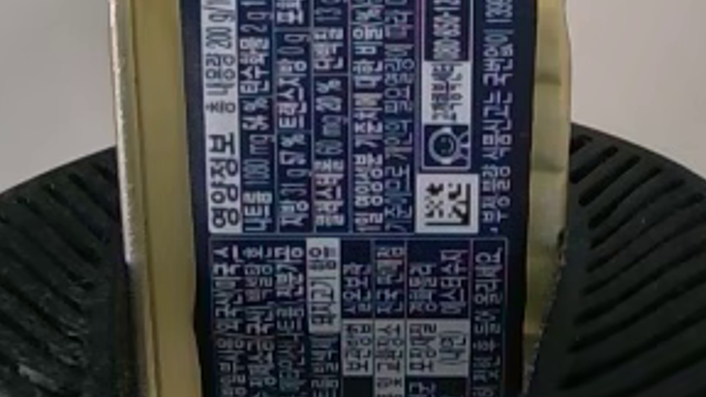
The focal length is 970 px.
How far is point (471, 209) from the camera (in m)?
0.098
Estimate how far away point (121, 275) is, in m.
0.096
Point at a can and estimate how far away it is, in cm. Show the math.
Location: (341, 52)
Edge pixels: (126, 235), (562, 216)
Span in the image = √((562 - 126)² + (235 - 216)²) = 436 px
Actual span ≈ 4.5 cm
Distance = focal length × actual span / span in the image = 970 × 4.5 / 436 = 10.0 cm
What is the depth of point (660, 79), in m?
0.312
